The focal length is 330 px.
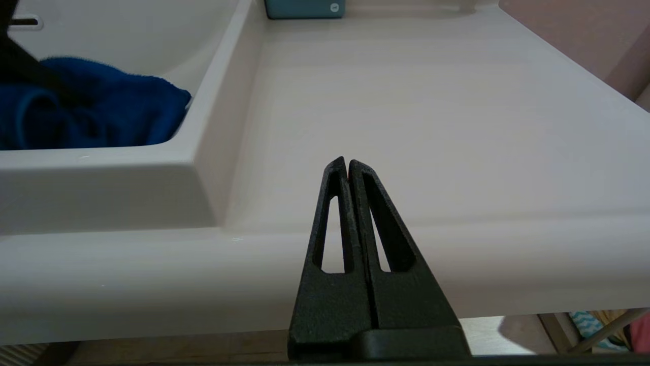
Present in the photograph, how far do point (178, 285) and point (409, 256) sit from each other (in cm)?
15.0

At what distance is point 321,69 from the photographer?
36.6cm

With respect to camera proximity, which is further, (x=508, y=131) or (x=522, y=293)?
(x=508, y=131)

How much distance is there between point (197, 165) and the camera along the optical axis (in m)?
0.181

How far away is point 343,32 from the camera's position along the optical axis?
44.1 cm

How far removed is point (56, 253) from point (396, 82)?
314mm

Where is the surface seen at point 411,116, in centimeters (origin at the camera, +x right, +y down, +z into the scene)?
(7.7, -6.1, 30.0)

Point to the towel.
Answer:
[101, 112]

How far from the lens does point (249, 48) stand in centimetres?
34.5

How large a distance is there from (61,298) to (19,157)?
0.081 meters

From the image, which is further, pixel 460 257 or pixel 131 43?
pixel 131 43

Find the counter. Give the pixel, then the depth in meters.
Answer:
[431, 112], 0.305 meters

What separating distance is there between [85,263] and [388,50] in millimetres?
368

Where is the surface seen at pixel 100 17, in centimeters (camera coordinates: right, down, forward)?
(-28.1, -20.8, 40.4)

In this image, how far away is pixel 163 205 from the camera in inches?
7.56

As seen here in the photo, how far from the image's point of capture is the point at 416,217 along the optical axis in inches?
8.60

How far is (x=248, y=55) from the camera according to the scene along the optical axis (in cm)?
33.6

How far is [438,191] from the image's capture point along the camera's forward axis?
0.235m

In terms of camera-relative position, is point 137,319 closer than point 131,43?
Yes
